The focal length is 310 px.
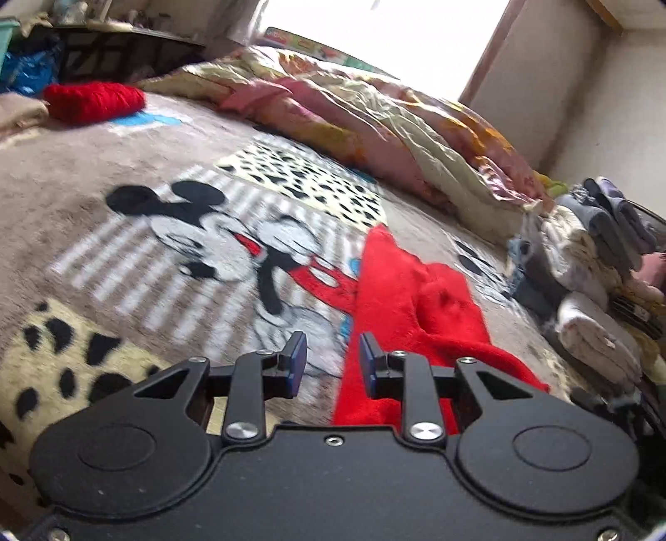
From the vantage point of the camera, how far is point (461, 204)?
82.4 centimetres

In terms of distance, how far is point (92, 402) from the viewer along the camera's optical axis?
117 millimetres

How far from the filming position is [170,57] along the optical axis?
1.423 m

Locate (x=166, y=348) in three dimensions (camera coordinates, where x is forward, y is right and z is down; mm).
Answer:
(169, -105, 51)

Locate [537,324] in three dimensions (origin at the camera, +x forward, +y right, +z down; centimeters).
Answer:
(50.8, 39.7, 11.1)

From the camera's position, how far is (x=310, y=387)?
201mm

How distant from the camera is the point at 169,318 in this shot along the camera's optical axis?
188mm

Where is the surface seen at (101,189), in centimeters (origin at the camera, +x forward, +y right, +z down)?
(25.4, -24.9, -8.4)

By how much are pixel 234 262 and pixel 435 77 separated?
187.4 cm

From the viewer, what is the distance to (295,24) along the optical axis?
1.405 meters

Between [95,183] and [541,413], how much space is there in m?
0.391

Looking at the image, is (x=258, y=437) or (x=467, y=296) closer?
(x=258, y=437)

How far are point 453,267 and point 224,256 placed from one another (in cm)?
40.7

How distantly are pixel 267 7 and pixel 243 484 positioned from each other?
1.996m

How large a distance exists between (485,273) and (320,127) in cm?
57.1

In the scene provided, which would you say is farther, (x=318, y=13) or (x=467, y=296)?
(x=318, y=13)

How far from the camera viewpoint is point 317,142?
0.804m

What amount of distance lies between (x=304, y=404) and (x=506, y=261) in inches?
30.49

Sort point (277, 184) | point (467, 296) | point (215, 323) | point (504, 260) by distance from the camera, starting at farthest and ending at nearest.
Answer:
point (504, 260)
point (277, 184)
point (467, 296)
point (215, 323)

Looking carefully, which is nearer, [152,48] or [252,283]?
[252,283]

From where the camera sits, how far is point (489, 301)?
481 mm

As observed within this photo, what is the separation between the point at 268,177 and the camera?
0.476 metres

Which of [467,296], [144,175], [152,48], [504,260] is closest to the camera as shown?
[144,175]
